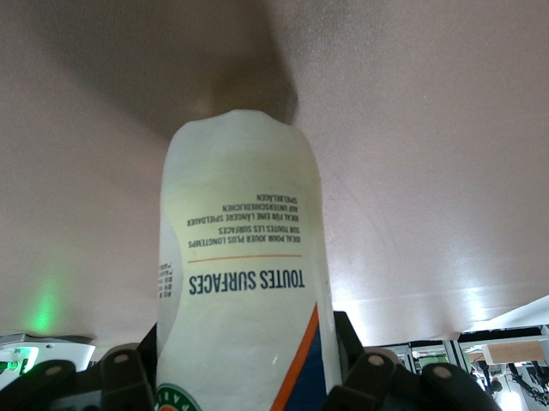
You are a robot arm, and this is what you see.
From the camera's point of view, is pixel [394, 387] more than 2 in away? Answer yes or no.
Yes
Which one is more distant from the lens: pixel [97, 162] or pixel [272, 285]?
Pixel [97, 162]
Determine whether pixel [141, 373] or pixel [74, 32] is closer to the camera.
Pixel [141, 373]
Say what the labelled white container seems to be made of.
It seems to be made of plastic.
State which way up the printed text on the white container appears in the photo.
Upside down
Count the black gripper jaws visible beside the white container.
Two
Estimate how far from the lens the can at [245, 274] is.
About 4 in
